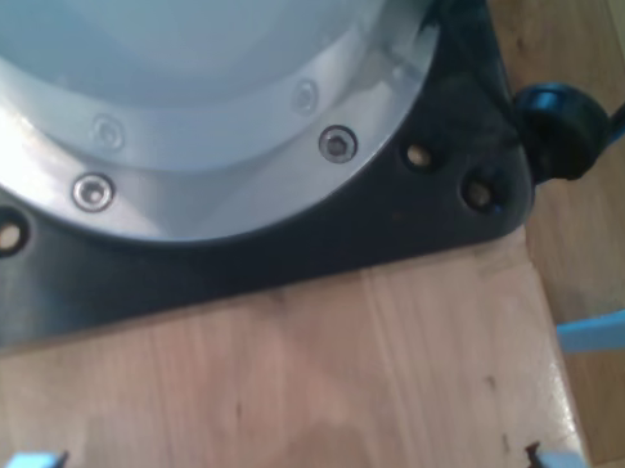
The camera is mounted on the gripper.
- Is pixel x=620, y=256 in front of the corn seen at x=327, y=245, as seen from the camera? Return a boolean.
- I can't spot any corn.
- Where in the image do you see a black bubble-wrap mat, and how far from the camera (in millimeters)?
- This image doesn't seem to have a black bubble-wrap mat in it.
- Find the arm base plate. Give the pixel, then the depth in millimeters.
- x=221, y=259, 167 millimetres
